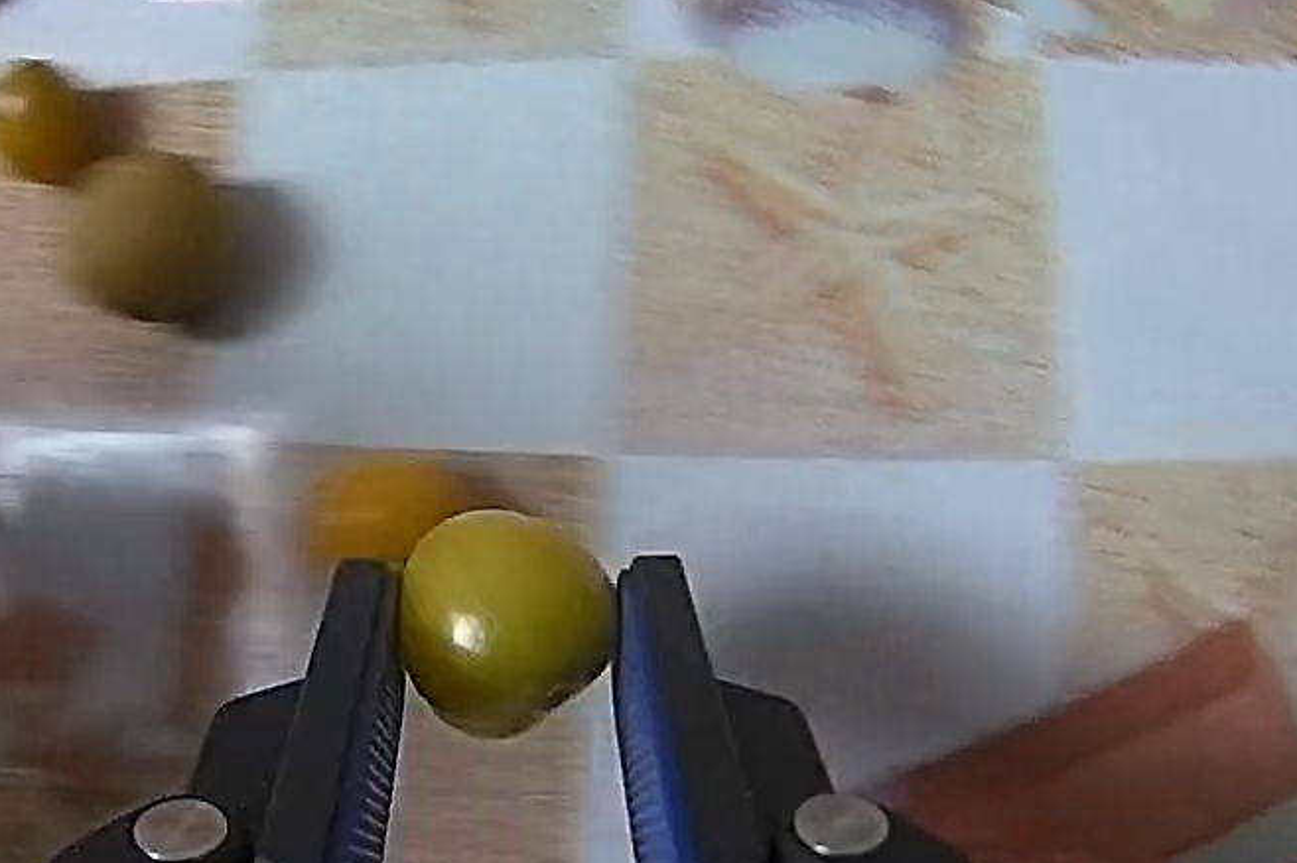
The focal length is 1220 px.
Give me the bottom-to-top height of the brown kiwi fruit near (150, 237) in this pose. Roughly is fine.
approximately 2cm
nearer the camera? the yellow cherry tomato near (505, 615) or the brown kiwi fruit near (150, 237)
the yellow cherry tomato
